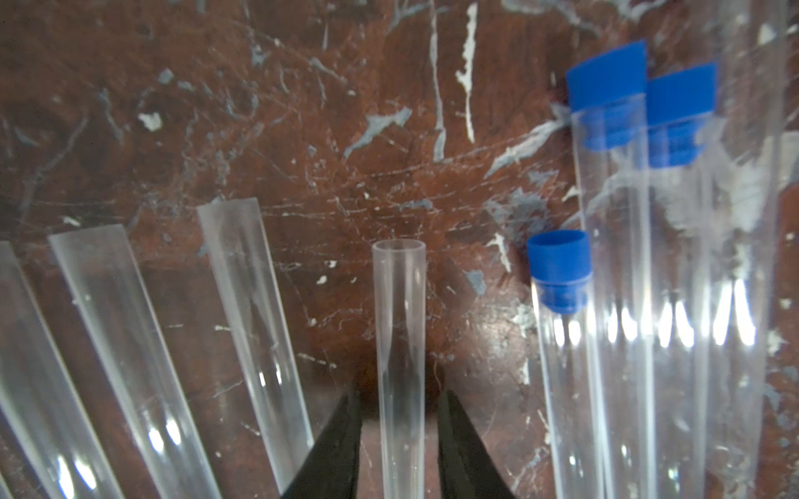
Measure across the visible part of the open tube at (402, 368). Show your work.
Actual size ~ 1.6 cm
Opposite edges: (377, 370), (424, 368)
Size in pixels = sqrt((424 - 377)**2 + (370 - 368)**2) = 47 px
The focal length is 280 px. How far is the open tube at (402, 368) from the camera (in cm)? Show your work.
Distance = focal length * actual size / size in pixels = 280 * 1.6 / 47 = 9.5 cm
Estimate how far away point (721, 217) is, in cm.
8.2
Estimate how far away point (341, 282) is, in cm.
9.0
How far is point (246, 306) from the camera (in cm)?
9.2
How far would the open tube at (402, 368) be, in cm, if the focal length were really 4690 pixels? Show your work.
Distance = focal length * actual size / size in pixels = 4690 * 1.6 / 47 = 159.7 cm
